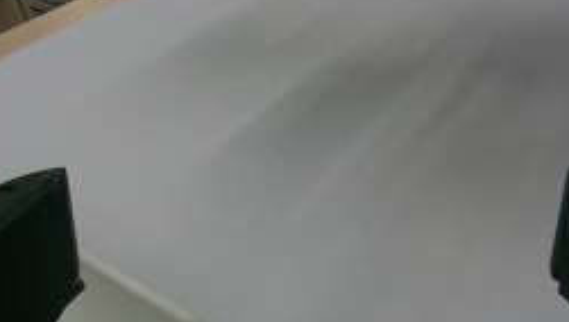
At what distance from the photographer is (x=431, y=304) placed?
0.231 m

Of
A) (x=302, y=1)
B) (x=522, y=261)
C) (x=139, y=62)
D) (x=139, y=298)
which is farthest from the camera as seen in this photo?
(x=302, y=1)

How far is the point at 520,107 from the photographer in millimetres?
343

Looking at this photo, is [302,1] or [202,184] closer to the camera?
[202,184]

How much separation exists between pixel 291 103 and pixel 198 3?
202mm

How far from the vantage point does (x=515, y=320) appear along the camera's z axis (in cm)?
22.4

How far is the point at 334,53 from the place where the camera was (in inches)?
16.03

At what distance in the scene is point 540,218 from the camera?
26.8cm

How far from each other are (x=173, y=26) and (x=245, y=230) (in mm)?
263

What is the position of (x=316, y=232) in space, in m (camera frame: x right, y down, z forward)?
(0.017, 0.038, 0.266)

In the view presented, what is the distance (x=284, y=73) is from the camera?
386 millimetres

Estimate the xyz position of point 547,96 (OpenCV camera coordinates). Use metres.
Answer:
(0.188, -0.046, 0.353)

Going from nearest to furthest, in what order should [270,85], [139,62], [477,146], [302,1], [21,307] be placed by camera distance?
[21,307], [477,146], [270,85], [139,62], [302,1]

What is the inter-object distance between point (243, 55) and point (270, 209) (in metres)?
0.177

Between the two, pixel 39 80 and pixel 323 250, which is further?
pixel 39 80

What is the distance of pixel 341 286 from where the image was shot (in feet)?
0.787

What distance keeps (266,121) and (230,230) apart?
3.89 inches

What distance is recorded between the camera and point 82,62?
412 millimetres

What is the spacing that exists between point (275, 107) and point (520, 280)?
19.1 cm

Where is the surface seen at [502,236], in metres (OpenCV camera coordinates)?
(0.113, 0.040, 0.260)

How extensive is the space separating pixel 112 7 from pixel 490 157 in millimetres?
389

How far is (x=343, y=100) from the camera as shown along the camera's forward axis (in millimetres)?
357

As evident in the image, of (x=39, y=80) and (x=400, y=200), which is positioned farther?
(x=39, y=80)
